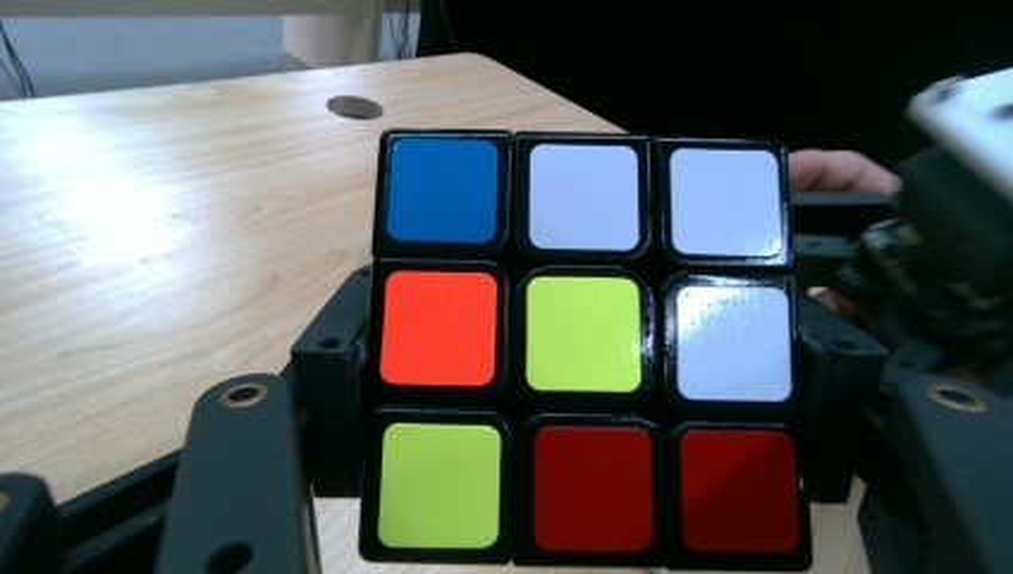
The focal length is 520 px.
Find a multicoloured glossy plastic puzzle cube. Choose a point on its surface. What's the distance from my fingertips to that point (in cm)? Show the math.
Where the fingertips would meet: at (551, 296), depth ~ 11.2 cm
Multicoloured glossy plastic puzzle cube: at (581, 386), depth ~ 7.6 cm
Forward = object depth - fingertip depth = 7.6 - 11.2 = -3.6 cm
Right of the fingertips ~ 0.1 cm
Down from the fingertips ~ 1.3 cm
Total distance = sqrt(forward**2 + right**2 + down**2) = sqrt((-3.6)**2 + 0.1**2 + 1.3**2) = 3.8 cm
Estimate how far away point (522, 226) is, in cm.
8.1
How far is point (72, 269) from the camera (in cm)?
25.5
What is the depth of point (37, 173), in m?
0.301
